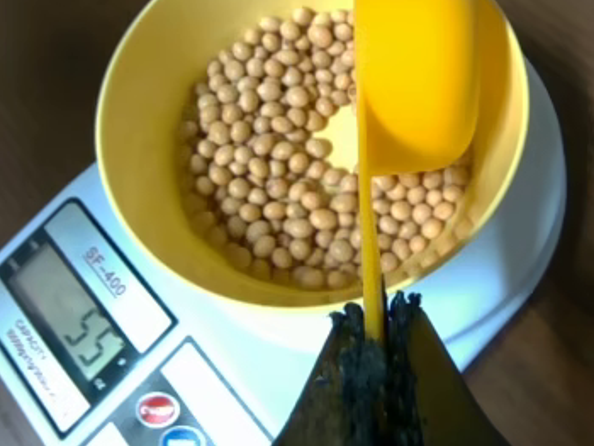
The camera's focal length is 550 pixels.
Of the scoop and the display, which is a longer way from the camera?
the display
Looking at the display, how wide is it? [cm]
~1.8 centimeters
